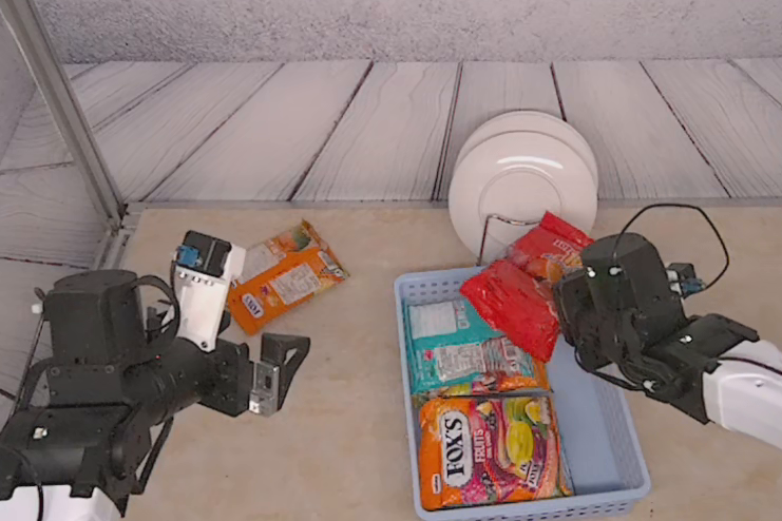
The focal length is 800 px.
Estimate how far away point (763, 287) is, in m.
1.131
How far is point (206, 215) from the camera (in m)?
1.232
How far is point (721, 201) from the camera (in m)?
1.266
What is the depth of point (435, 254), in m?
1.167
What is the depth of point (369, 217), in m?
1.228
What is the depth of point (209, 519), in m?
0.919
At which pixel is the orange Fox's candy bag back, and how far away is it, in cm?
(284, 269), 113.0 cm
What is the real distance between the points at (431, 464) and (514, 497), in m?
0.100
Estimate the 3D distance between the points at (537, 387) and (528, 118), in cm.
36.0
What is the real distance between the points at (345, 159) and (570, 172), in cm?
35.3
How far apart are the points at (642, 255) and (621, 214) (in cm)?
60.8
